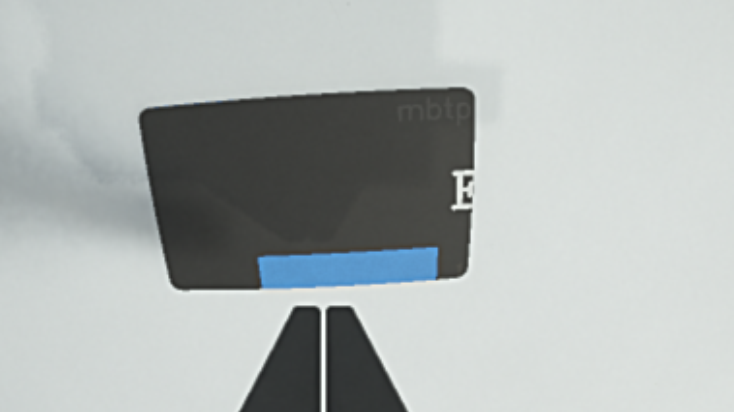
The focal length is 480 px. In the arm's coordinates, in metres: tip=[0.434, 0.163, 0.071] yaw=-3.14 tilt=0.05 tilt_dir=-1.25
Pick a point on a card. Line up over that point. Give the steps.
Card: at (312, 188)
Going straight down, the gripper lands at: (325, 255)
Offset right in the image ≈ -0.003 m
Offset up in the image ≈ 0.019 m
Image right, in the arm's axes = (cos(yaw), sin(yaw)) = (cos(-3.14), sin(-3.14)) = (-1.000, -0.002)
Image up, in the arm's axes = (-sin(yaw), cos(yaw)) = (0.002, -1.000)
Move = offset right * image right + offset up * image up = -0.003 * (-1.000, -0.002) + 0.019 * (0.002, -1.000) = (0.003, -0.019) m
New position = tip + move = (0.434, 0.163) + (0.003, -0.019) = (0.437, 0.144) m
Distance to move = sqrt(0.003^2 + (-0.019)^2) = 0.019 m
Lined up already (within 0.02 m)? 0.019 < 0.02, so yes
